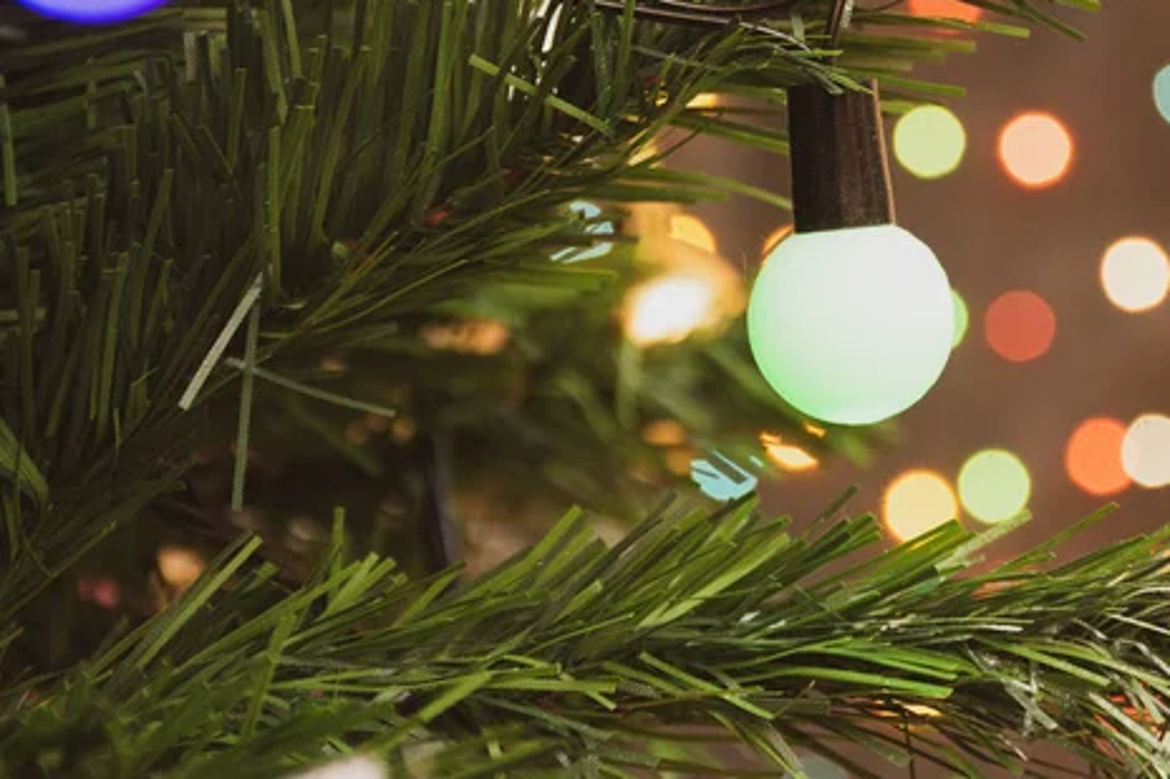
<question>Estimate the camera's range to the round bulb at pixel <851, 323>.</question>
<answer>23.2cm</answer>
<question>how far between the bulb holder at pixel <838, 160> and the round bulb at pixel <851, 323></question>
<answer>2.0cm</answer>
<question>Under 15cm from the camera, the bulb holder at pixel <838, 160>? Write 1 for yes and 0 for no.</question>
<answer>0</answer>
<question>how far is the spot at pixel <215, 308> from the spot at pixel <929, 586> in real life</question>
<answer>7.8cm</answer>
